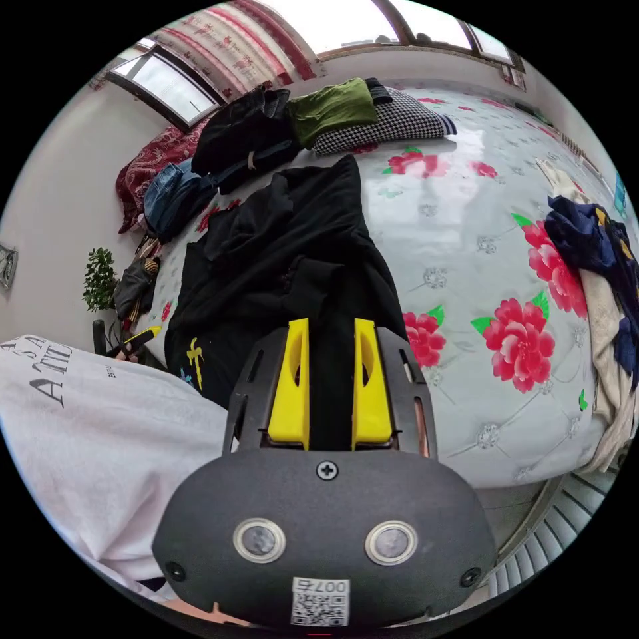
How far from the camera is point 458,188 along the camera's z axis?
27.5 cm

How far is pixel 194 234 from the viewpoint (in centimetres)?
70.5

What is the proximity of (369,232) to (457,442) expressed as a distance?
15.02 inches

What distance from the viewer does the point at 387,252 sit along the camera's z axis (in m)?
0.304

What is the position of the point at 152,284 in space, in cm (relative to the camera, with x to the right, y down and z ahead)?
(-91.7, -22.5, 77.6)

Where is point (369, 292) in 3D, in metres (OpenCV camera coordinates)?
(0.080, -0.051, 0.280)

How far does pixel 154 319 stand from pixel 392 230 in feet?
3.202

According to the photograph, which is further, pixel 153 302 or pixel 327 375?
pixel 153 302

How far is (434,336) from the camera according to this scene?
24.2cm

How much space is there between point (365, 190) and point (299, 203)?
164 mm

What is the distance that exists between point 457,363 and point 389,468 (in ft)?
0.816

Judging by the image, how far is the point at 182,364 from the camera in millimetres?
430

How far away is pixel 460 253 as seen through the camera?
250 mm

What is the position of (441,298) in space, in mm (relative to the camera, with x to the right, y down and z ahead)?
(190, -41, 249)

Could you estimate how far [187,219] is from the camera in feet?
2.599

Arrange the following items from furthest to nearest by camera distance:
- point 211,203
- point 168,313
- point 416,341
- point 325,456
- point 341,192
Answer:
point 211,203, point 168,313, point 341,192, point 416,341, point 325,456

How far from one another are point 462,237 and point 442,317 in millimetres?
163

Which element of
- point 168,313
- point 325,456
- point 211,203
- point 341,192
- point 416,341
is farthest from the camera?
point 211,203

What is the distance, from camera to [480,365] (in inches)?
7.98

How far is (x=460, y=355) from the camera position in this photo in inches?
8.63

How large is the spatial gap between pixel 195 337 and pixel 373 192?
0.553 meters

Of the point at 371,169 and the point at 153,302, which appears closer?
the point at 371,169

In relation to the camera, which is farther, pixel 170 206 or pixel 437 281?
pixel 170 206
